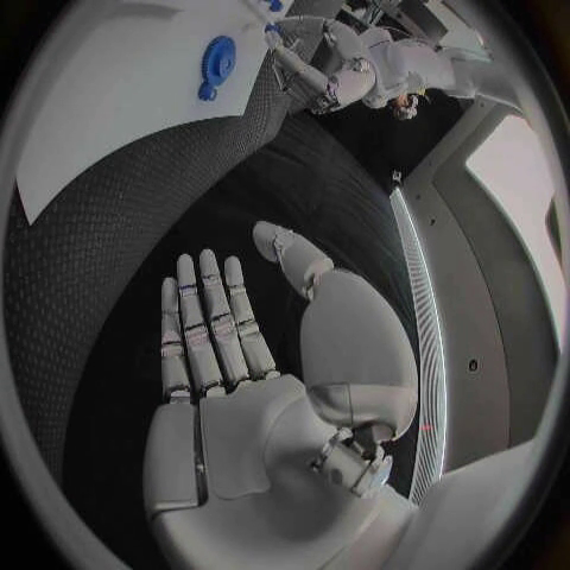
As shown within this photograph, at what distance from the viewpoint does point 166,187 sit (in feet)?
0.641

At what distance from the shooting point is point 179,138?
0.530ft

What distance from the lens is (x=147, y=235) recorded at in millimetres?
204

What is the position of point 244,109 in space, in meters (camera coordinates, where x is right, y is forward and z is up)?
(-0.079, 0.259, 0.299)

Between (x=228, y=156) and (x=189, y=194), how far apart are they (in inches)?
5.49

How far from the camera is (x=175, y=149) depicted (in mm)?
166

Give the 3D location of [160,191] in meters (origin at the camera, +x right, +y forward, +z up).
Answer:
(-0.183, 0.188, 0.113)

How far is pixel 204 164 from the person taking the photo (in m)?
0.264

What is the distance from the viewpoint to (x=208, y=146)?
0.780 ft

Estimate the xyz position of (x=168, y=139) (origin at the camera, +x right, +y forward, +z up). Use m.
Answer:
(-0.145, 0.143, 0.150)

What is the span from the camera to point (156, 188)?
174mm

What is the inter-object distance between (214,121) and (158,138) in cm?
12.1

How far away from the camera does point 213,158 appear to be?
10.97 inches

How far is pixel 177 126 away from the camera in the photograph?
0.143 meters
